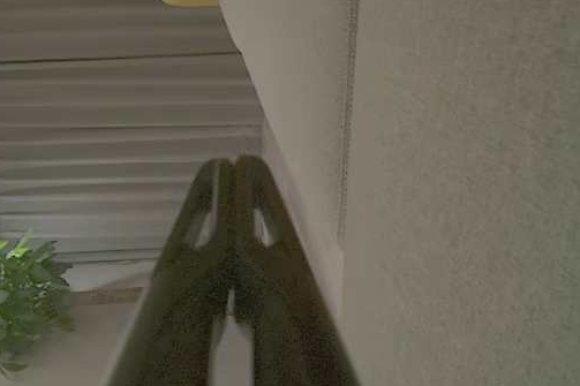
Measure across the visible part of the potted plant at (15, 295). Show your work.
Actual size: about 74.3 cm
Endpoints: (13, 245), (20, 369)
Apparent size = sqrt((20 - 13)^2 + (369 - 245)^2) = 124 px
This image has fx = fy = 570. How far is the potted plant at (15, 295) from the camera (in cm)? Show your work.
Distance = focal length * actual size / apparent size = 570 * 74.3 / 124 = 341.5 cm
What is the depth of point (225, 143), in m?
3.978
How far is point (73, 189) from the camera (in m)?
4.092
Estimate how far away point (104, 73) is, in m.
3.813
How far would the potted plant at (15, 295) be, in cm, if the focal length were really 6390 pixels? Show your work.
Distance = focal length * actual size / apparent size = 6390 * 74.3 / 124 = 3828.8 cm
